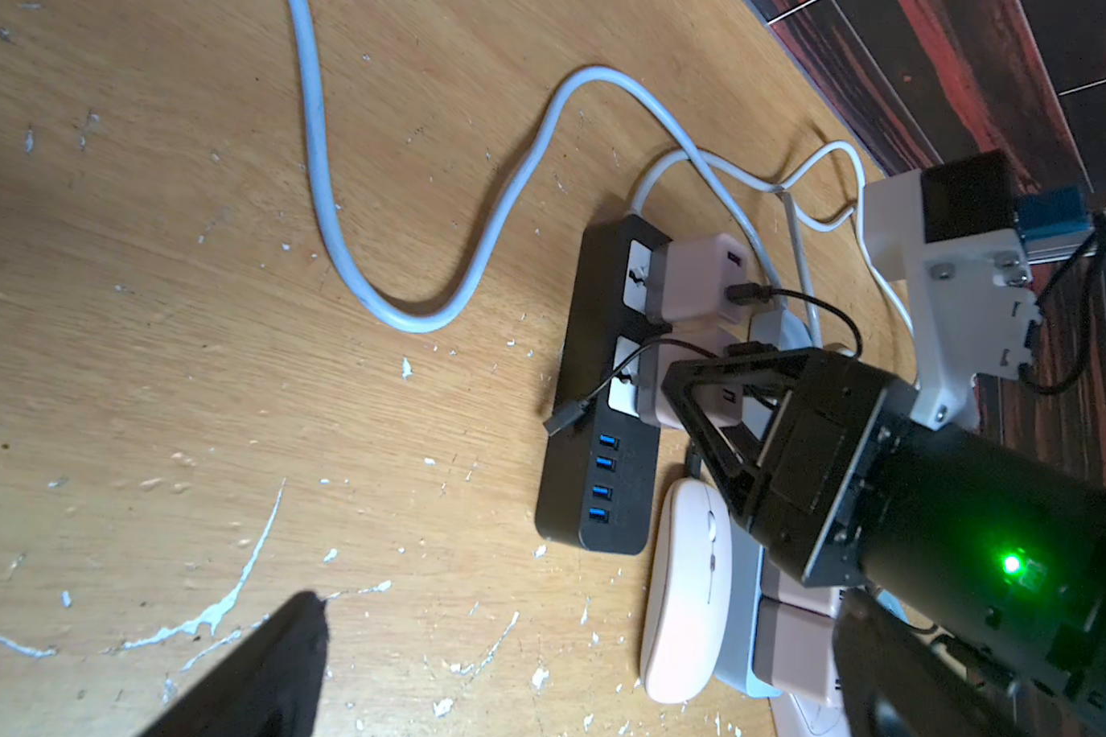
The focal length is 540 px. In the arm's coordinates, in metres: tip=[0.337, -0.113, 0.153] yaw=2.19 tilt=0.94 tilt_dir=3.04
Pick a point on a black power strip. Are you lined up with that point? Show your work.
Black power strip: at (600, 454)
Where the gripper would land if lowered vertically: (306, 512)
Gap right in the picture ≈ 0.120 m
Gap up in the picture ≈ 0.017 m
Picture right, in the arm's axes = (cos(yaw), sin(yaw)) = (cos(2.19), sin(2.19)) = (-0.580, 0.814)
Picture up, in the arm's axes = (-sin(yaw), cos(yaw)) = (-0.814, -0.580)
Move = gap right × picture right + gap up × picture up = 0.120 × (-0.580, 0.814) + 0.017 × (-0.814, -0.580) = (-0.083, 0.088) m
New position = tip + move = (0.337, -0.113) + (-0.083, 0.088) = (0.254, -0.025) m
Distance to move = √((-0.083)² + 0.088²) = 0.121 m
Lined up (within 0.02 m)? 0.121 ≥ 0.02, so no
